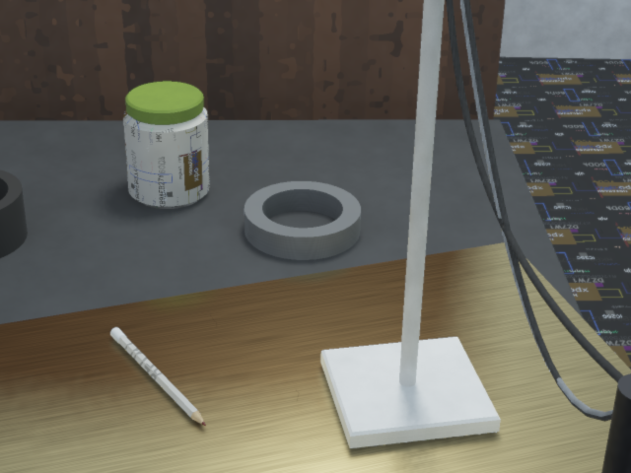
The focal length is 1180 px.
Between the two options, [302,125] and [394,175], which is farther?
[302,125]

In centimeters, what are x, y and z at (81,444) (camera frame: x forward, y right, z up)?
(84.1, -16.8, -14.9)

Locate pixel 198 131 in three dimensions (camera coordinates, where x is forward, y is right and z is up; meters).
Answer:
(1.119, -0.111, 0.100)

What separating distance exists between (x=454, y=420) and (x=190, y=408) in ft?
0.631

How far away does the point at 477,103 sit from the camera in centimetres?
66.8

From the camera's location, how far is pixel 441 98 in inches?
55.85

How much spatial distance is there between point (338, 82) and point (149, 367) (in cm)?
59.1

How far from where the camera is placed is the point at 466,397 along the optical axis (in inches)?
34.35

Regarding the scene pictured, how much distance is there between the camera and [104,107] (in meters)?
1.407

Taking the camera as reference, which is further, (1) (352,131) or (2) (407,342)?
(1) (352,131)

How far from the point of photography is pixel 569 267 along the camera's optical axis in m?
2.497

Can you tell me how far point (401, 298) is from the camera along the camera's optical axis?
101.5cm

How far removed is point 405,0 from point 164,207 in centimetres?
40.9

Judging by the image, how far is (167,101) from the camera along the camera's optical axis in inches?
43.82

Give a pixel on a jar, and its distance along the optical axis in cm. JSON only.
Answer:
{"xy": [167, 145], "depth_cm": 110.6}

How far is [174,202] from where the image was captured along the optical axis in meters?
1.138

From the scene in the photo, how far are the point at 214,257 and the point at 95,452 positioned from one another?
0.914ft
